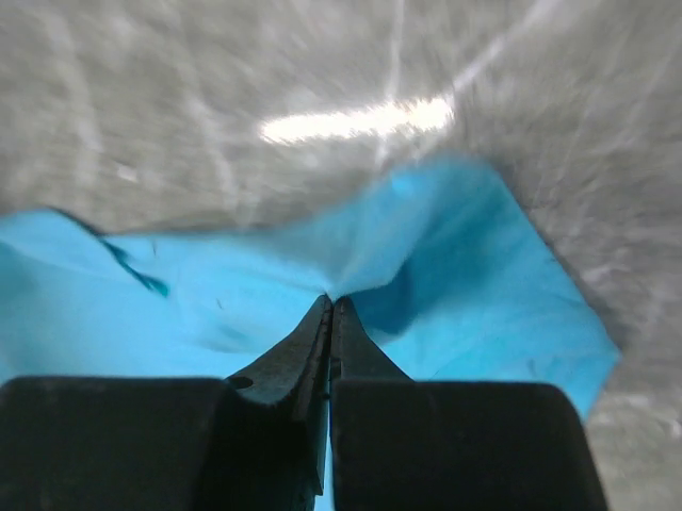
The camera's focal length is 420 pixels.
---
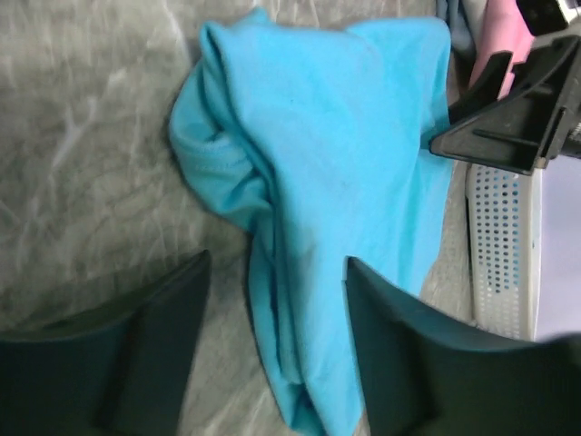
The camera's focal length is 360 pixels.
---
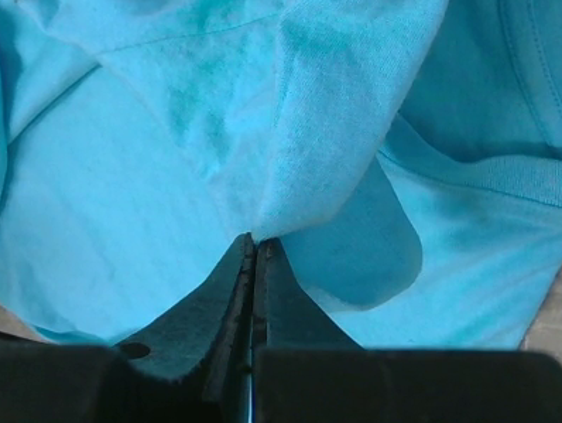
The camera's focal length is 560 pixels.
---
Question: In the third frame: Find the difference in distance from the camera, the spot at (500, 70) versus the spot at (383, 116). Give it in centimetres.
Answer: 5.8cm

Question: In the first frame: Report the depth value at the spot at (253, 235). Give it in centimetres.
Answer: 27.0cm

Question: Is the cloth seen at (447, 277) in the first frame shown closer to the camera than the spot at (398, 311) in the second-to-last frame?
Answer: Nope

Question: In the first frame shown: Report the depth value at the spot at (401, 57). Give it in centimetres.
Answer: 20.1cm

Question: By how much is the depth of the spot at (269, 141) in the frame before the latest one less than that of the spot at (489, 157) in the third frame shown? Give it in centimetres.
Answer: 6.0cm

